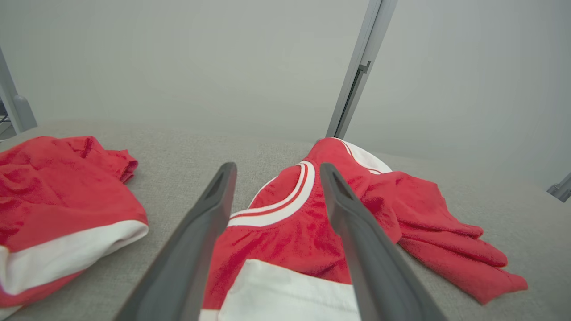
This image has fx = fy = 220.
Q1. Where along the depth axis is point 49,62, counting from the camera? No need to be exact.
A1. approximately 22 inches

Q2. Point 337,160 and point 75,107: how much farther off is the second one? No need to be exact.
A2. approximately 14 inches

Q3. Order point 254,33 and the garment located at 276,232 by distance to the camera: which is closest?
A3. the garment located at 276,232

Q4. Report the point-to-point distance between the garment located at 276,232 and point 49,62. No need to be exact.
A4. approximately 32 inches

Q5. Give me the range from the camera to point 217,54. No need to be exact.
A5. approximately 23 inches

